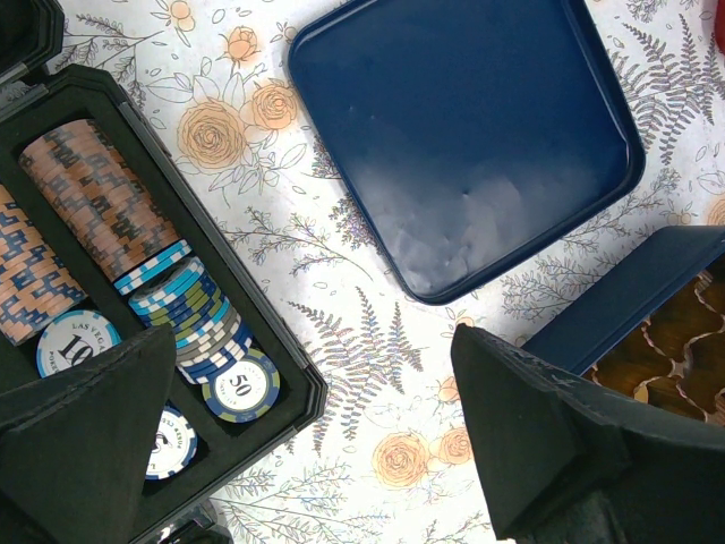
Query: How far does the TCP still need to travel forward to reach the level of the blue box located at (x=621, y=297), in meters?
Result: 0.102 meters more.
Query: gripper to the blue box located at (x=621, y=297): go left or go right?
Result: Going by the photo, right.
Query: Robot, how far are your fingertips from the brown grid insert located at (x=713, y=340), in meters?
Result: Close to 0.305 meters.
Query: The blue lid located at (x=463, y=136) closer than 0.1 meters to the fingertips? Answer yes or no.
Result: No
